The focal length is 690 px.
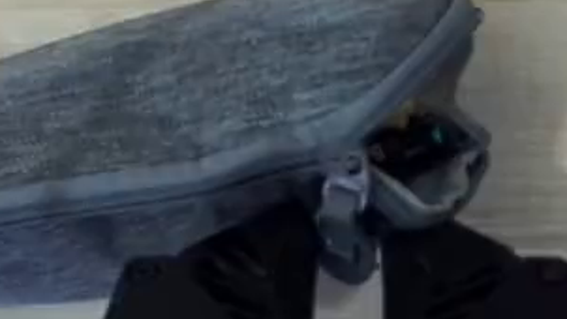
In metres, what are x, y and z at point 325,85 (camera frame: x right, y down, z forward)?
(0.012, -0.021, 0.192)

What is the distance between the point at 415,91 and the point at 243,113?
0.049 metres

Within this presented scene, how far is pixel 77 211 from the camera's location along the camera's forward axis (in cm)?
19.4

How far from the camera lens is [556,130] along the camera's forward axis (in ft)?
0.782

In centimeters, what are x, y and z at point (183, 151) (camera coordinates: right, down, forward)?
(-2.7, -0.2, 19.3)

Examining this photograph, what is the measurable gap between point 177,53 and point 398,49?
0.065 meters

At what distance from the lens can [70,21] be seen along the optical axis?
0.260 m

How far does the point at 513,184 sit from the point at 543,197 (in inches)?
0.47

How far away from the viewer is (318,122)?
0.615 feet

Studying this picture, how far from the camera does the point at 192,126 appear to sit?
0.642 feet

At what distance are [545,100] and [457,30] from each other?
0.203 ft

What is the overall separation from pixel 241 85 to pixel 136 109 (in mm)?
31

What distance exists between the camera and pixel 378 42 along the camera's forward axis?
0.194 metres

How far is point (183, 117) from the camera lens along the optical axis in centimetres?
19.7

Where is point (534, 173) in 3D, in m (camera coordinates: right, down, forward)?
(0.091, 0.005, 0.243)

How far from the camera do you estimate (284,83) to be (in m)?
0.195

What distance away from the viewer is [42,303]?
0.225m

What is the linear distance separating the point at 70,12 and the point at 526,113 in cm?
16.9
